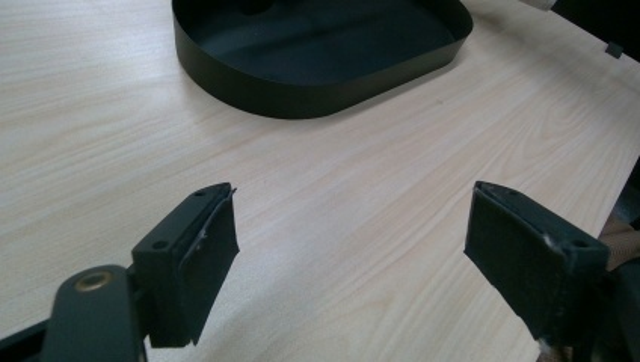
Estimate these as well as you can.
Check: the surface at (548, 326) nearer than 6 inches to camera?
yes
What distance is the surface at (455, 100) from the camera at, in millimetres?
The surface at (455, 100) sits about 286 millimetres away.
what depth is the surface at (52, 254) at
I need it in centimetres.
Maybe 13.9 centimetres.
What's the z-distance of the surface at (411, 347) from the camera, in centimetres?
Depth: 15.4 centimetres.
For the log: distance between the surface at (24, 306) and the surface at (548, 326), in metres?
Close to 0.174 metres.
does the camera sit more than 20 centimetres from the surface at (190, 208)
no
